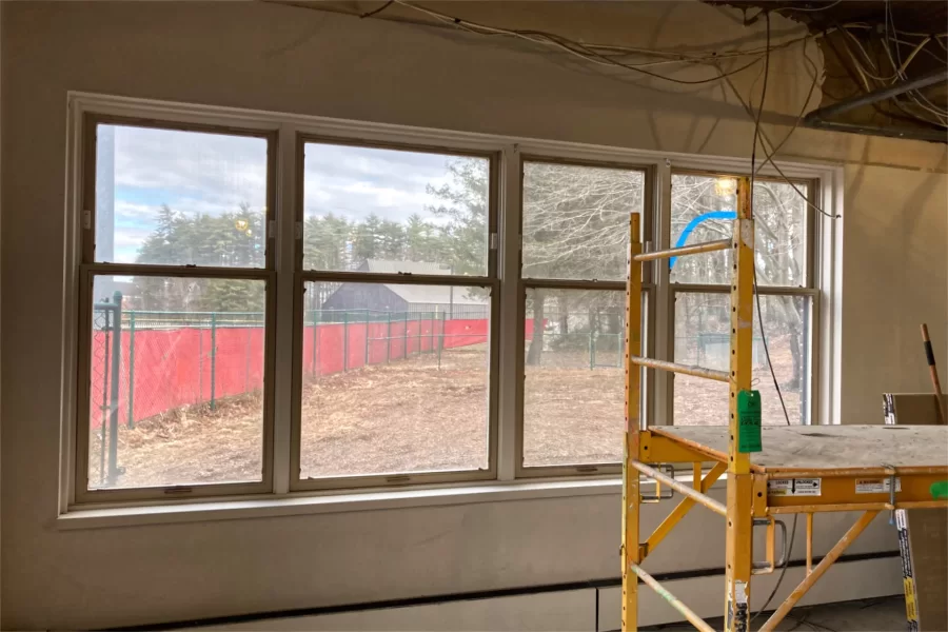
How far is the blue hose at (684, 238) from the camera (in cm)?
281.6
